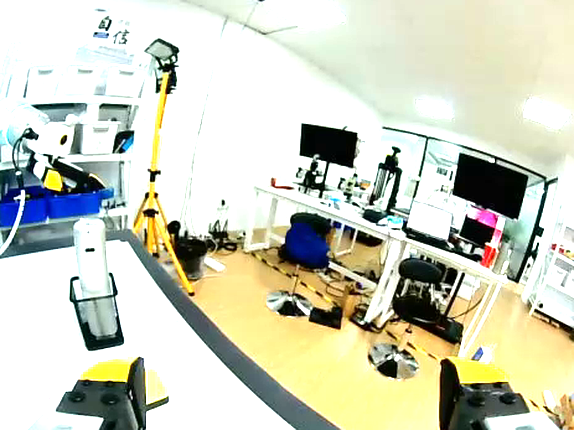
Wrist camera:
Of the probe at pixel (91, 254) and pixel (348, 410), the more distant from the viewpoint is pixel (348, 410).
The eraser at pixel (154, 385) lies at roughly 0.244 m from the camera.
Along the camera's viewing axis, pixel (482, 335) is 1.821 m out.
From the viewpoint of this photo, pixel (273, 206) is 2.855 m away.
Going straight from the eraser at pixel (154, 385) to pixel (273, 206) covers 2.629 m.
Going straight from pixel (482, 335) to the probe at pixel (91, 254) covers 2.885 m.
